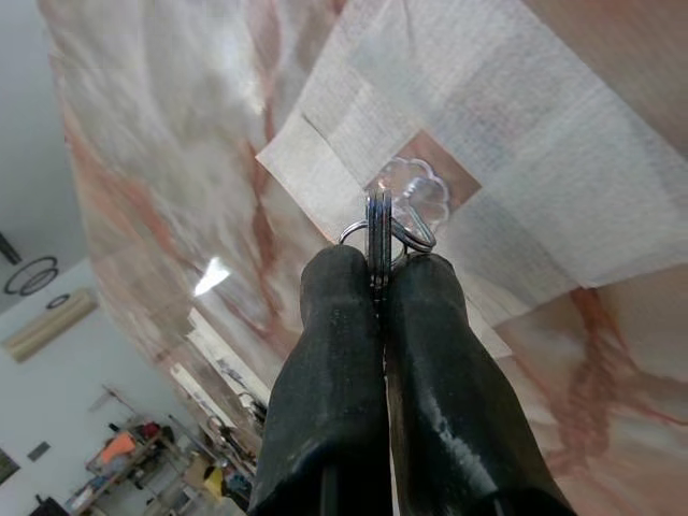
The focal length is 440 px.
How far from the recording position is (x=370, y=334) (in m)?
0.071

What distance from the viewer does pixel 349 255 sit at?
0.099 m

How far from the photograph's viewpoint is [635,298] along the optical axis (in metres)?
0.095

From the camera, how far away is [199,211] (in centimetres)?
22.3

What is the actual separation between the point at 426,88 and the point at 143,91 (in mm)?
145

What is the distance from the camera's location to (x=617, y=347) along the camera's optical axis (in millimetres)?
106

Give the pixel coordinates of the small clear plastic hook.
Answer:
(417,199)

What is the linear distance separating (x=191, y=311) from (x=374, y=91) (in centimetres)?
27.6

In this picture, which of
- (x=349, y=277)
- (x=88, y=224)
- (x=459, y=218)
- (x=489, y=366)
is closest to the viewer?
(x=489, y=366)

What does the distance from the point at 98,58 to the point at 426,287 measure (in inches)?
7.88

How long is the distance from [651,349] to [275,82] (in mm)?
124

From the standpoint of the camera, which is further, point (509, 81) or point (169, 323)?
point (169, 323)

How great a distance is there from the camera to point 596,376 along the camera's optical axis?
4.54 inches

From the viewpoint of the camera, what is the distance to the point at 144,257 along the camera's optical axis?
342 millimetres

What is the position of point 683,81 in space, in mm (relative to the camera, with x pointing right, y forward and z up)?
(55, 70, 29)

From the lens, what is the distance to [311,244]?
0.170 meters

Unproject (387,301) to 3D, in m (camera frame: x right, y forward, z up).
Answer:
(0.009, 0.096, -0.010)

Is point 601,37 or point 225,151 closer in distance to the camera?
point 601,37

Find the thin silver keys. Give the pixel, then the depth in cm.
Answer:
(375, 231), 10.0 cm
